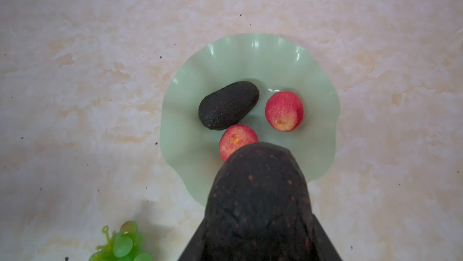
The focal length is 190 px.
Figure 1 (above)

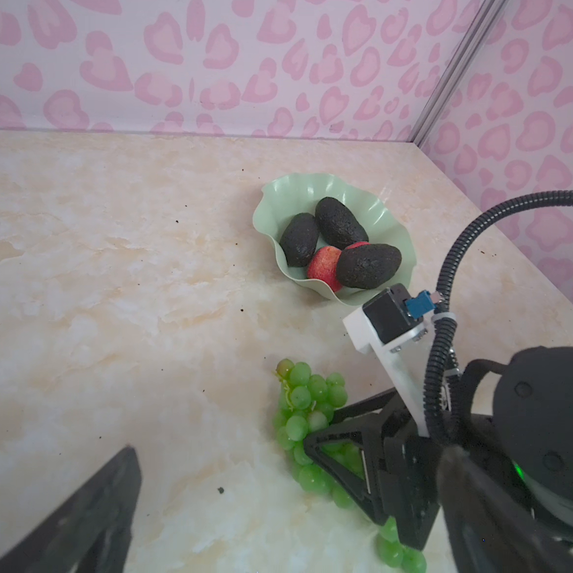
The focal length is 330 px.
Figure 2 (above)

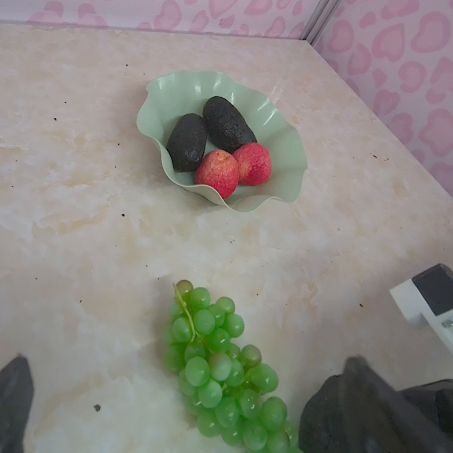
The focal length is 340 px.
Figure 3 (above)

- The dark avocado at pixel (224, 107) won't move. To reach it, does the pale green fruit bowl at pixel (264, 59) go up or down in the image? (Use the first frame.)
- down
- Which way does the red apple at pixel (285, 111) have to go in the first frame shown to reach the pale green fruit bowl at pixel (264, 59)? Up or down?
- up
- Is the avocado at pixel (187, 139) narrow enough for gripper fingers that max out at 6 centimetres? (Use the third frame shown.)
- yes
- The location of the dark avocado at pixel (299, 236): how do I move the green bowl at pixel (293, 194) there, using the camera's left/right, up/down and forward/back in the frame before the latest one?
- right: 0.7 centimetres, down: 6.4 centimetres and back: 5.6 centimetres
